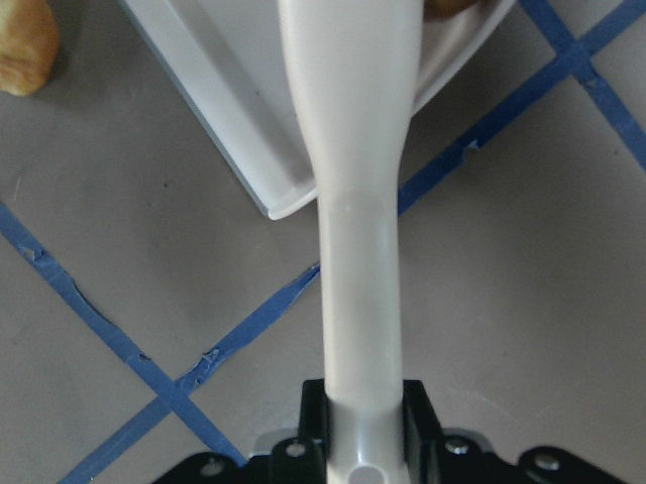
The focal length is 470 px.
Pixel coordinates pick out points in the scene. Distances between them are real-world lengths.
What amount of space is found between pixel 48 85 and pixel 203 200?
0.080m

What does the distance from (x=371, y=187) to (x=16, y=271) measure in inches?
6.89

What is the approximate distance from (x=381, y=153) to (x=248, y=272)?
102 millimetres

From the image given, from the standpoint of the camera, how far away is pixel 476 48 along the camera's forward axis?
200 mm

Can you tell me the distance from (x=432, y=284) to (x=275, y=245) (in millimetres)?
74

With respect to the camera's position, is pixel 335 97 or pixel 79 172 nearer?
pixel 335 97

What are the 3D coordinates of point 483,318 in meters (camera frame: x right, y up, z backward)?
(0.071, -0.035, -0.220)

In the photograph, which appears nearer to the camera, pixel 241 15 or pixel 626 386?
pixel 241 15

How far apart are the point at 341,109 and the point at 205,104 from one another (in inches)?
3.59

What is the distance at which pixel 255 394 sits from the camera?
0.225m

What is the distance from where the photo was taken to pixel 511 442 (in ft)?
0.754

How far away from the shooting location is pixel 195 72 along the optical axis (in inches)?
7.92

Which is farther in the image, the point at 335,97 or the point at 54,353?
the point at 54,353

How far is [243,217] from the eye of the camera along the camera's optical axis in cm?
21.2

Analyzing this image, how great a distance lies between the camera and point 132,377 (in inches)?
8.79

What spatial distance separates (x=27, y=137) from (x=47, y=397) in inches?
4.78

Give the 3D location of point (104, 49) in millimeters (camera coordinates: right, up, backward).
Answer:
(-96, 81, -199)

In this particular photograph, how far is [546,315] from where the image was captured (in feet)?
0.722

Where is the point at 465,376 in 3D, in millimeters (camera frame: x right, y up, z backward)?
(64, -64, -225)

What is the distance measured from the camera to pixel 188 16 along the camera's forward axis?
19.7 centimetres

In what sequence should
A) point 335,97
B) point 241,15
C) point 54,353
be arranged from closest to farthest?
point 335,97 → point 241,15 → point 54,353

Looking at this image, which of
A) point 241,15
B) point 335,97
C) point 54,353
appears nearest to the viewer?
point 335,97

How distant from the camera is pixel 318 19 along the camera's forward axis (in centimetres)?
13.4
